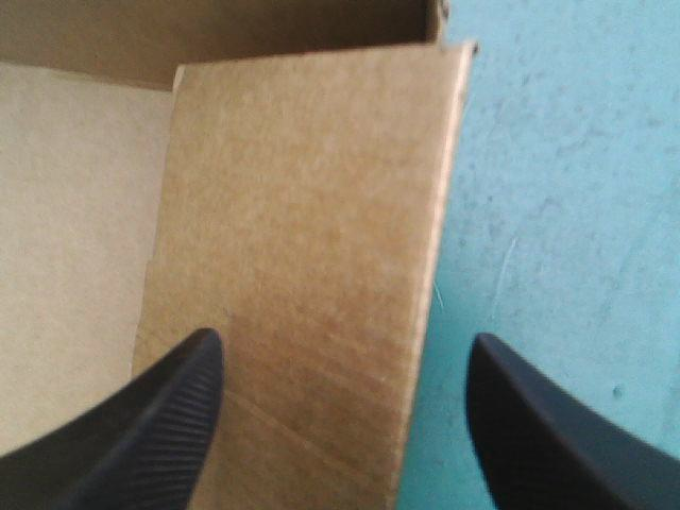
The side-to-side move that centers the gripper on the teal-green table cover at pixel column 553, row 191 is 8.3 cm right.
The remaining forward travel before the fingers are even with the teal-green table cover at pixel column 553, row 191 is 9.6 cm.
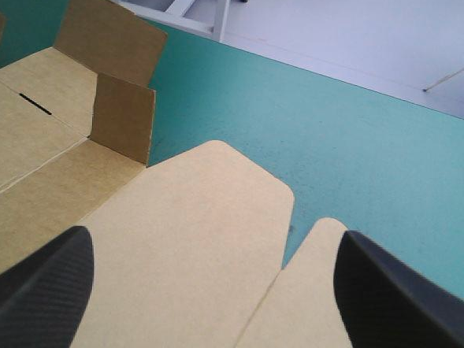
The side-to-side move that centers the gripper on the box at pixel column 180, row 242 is 3.3 cm left.
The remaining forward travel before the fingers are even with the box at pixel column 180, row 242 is 23.3 cm.
